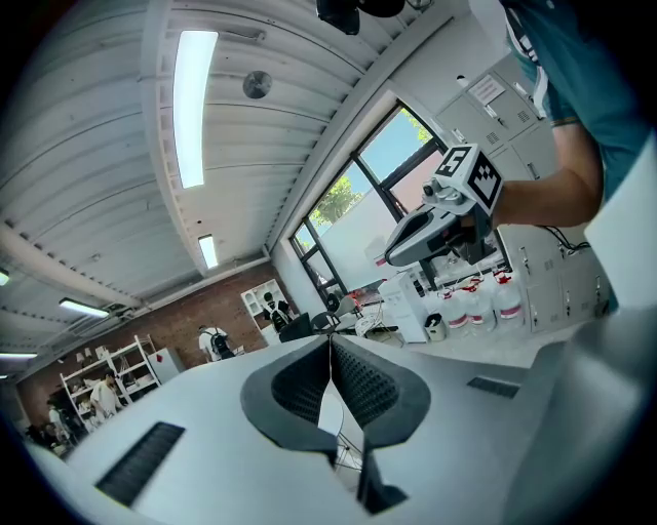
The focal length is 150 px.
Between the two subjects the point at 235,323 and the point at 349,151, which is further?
the point at 235,323

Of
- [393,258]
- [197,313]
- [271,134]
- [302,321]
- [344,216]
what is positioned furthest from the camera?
[197,313]

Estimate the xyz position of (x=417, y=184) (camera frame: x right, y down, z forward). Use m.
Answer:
(1.200, -1.015, 1.843)

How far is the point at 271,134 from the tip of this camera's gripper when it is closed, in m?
2.286

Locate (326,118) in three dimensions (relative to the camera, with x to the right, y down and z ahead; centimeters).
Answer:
(-3.3, -194.8, 173.1)

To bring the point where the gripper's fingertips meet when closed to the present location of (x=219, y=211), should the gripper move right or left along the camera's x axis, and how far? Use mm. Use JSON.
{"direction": "left", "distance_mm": 1874}

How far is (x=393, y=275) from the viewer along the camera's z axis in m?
1.912

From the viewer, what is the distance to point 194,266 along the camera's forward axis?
3.190 meters

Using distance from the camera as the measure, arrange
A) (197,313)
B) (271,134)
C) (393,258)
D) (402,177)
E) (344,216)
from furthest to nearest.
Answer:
(197,313) > (344,216) > (402,177) > (271,134) > (393,258)

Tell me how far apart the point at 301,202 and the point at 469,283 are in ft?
10.091

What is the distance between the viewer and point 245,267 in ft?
14.258

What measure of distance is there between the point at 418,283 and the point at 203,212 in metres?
3.600

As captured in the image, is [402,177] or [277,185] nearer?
[402,177]

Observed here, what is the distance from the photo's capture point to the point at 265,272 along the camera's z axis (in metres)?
4.853

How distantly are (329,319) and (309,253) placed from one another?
174.9 centimetres

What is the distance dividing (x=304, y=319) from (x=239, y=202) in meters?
2.249

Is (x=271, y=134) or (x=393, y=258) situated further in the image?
(x=271, y=134)

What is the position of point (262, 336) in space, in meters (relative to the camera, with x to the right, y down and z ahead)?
(-1.975, 2.327, 4.094)

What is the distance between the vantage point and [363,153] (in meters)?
2.176

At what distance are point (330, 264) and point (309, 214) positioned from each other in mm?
1261

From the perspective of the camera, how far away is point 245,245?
4.036 metres

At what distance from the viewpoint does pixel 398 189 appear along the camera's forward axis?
2.044 m

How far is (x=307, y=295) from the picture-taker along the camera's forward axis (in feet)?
13.892

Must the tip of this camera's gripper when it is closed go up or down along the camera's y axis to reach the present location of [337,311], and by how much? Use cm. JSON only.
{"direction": "down", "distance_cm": 103.0}

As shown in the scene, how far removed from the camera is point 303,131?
5.838 feet

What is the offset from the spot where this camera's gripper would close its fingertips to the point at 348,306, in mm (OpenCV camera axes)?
(365, 882, 2829)

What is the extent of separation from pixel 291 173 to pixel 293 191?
1.451ft
